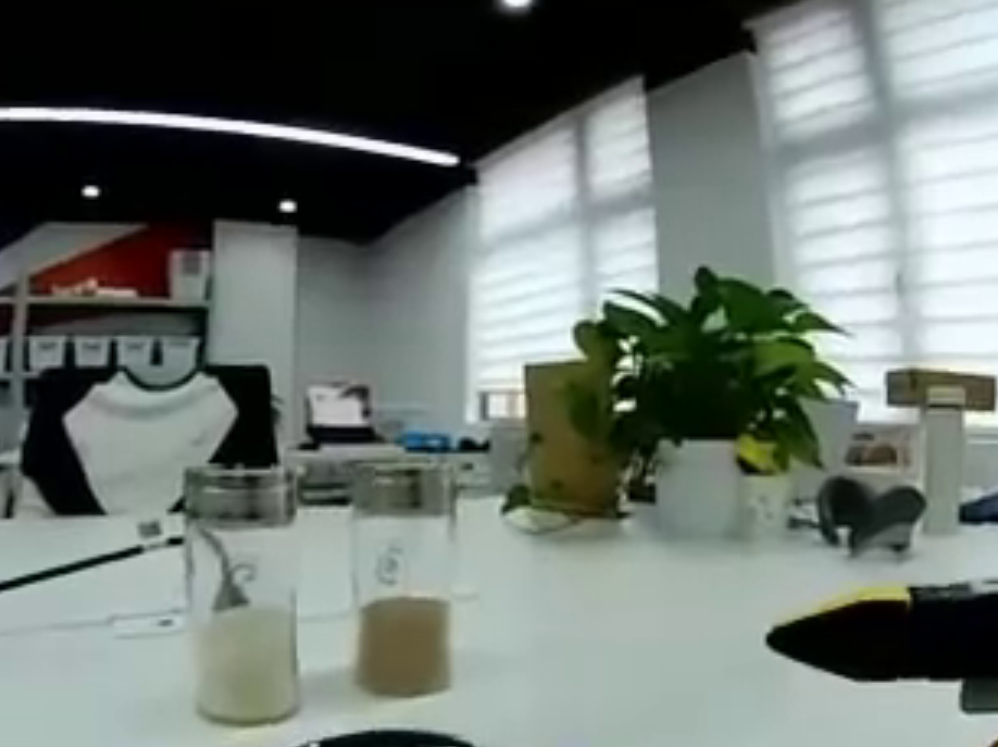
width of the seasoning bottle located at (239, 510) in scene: 51mm.
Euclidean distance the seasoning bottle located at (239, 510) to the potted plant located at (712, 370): 701mm.
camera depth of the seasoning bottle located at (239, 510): 302mm.
